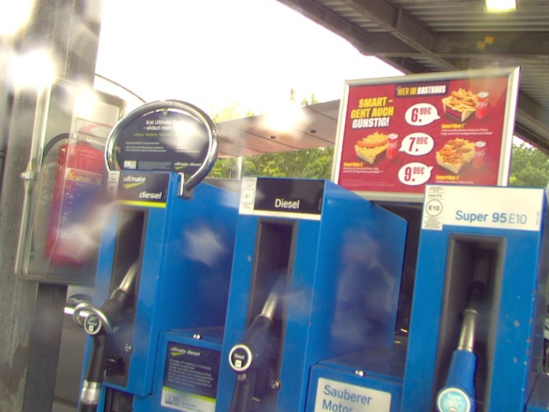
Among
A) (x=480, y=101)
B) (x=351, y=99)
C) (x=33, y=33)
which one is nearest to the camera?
(x=480, y=101)

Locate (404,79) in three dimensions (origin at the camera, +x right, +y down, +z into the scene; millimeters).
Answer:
(321, -302, 1458)

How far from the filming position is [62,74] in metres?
1.95

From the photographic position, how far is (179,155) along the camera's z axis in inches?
53.2

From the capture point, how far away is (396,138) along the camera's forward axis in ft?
4.92

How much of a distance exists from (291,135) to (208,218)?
13.2 meters

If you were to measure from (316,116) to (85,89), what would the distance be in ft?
3.00

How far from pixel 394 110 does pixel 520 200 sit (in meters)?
0.37

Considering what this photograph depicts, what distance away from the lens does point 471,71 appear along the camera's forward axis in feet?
4.75

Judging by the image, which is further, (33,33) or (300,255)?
(33,33)

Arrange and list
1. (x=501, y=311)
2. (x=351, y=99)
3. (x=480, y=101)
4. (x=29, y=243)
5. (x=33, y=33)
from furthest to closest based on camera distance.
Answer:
(x=501, y=311) → (x=33, y=33) → (x=29, y=243) → (x=351, y=99) → (x=480, y=101)

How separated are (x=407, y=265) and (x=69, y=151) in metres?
1.08

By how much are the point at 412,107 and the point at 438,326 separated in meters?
1.23

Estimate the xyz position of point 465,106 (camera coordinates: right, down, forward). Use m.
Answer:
(0.41, -0.21, 1.27)

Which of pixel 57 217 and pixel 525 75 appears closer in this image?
pixel 525 75

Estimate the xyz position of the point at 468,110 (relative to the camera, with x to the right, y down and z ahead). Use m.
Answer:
(0.43, -0.20, 1.29)

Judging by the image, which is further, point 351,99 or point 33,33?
point 33,33

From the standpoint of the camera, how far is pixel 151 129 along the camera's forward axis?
1.33m

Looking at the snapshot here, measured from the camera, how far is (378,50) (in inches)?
56.4

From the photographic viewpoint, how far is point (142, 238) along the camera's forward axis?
1.42 meters

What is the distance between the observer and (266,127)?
1394 centimetres

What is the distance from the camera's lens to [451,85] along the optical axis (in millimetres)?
1266

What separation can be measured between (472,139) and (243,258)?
2.25 feet
